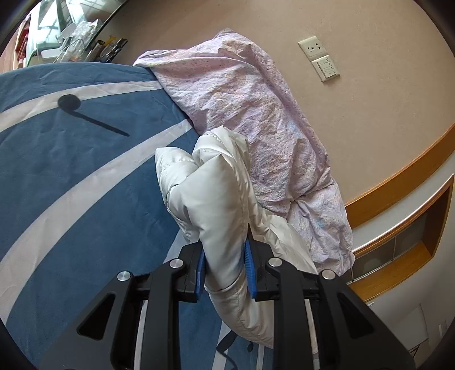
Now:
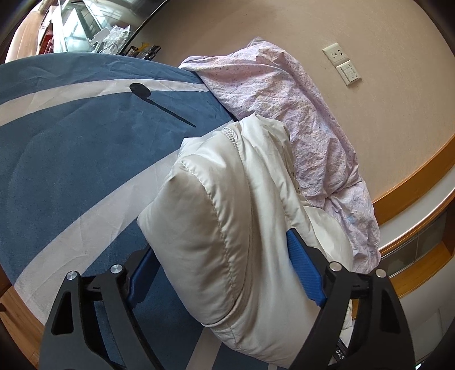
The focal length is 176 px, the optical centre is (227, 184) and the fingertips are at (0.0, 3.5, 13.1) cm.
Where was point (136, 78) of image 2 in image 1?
[68, 88]
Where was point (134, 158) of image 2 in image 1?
[48, 188]
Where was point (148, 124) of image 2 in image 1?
[68, 144]
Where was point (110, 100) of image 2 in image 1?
[33, 122]
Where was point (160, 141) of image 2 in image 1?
[78, 163]
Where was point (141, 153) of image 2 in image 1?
[55, 181]
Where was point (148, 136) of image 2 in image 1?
[65, 159]
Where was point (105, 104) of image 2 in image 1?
[27, 129]
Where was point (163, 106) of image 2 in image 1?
[91, 118]
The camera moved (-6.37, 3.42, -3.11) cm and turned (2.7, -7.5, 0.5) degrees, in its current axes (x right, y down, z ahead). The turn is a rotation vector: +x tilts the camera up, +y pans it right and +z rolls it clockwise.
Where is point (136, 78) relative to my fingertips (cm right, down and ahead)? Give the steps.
In image 1: (68, 88)
Lens distortion: too large to triangulate
Depth ≈ 19.9 cm
Right of the camera ≈ -13.5 cm
Down from the camera ≈ -15.8 cm
Offset = (right, down, depth) - fingertips = (-13.5, -15.8, 19.9) - (0.0, 3.5, 13.1) = (-13.5, -19.3, 6.8) cm
Between the fingers? no
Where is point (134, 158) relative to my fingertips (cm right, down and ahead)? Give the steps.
In image 1: (48, 188)
Lens distortion: too large to triangulate
Depth ≈ 14.8 cm
Right of the camera ≈ -8.7 cm
Down from the camera ≈ -2.5 cm
Offset = (right, down, depth) - fingertips = (-8.7, -2.5, 14.8) - (0.0, 3.5, 13.1) = (-8.7, -6.0, 1.7) cm
Between the fingers? no
